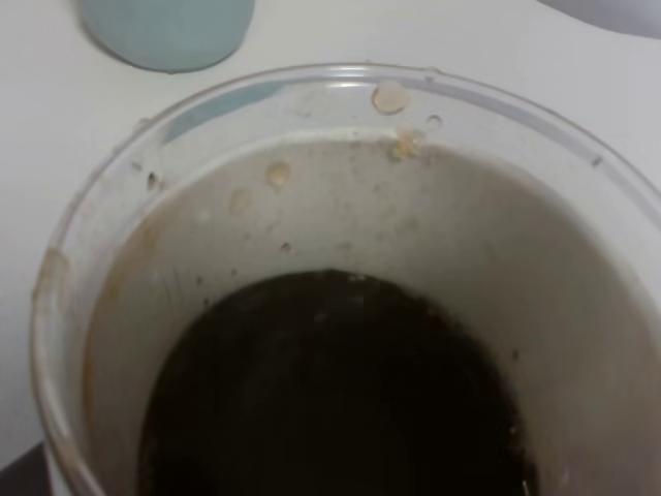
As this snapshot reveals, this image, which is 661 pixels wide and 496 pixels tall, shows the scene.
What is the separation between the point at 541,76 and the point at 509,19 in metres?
0.05

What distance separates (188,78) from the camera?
0.28 metres

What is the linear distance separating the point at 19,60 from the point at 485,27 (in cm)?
23.0

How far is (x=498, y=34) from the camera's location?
33.6 centimetres

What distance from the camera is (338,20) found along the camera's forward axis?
323 mm

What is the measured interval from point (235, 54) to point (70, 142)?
3.42 inches

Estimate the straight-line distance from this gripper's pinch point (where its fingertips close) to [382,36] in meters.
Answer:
0.24

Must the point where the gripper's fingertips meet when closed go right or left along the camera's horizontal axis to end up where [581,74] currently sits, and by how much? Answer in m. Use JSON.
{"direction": "right", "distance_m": 0.124}

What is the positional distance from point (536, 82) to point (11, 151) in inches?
9.33

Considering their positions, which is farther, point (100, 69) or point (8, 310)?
point (100, 69)

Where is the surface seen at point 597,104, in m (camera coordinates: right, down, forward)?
(0.128, -0.070, 0.308)

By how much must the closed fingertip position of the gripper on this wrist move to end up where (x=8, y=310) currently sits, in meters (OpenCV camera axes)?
(-0.100, -0.011, 0.072)

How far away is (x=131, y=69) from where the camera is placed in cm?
28.2

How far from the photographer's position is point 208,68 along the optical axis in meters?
0.29

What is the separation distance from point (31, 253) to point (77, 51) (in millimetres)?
119

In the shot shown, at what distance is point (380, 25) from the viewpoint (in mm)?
327

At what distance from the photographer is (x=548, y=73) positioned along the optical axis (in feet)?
1.05

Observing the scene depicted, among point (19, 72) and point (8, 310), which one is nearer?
point (8, 310)

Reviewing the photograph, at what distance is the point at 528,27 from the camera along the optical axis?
346 millimetres

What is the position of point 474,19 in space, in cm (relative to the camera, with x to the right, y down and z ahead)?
(7.7, -12.5, 34.4)

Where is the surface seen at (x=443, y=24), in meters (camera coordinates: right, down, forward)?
(0.059, -0.119, 0.336)

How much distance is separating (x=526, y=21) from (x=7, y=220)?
281mm

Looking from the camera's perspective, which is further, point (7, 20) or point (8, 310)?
point (7, 20)

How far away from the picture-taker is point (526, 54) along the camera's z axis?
32.8 cm
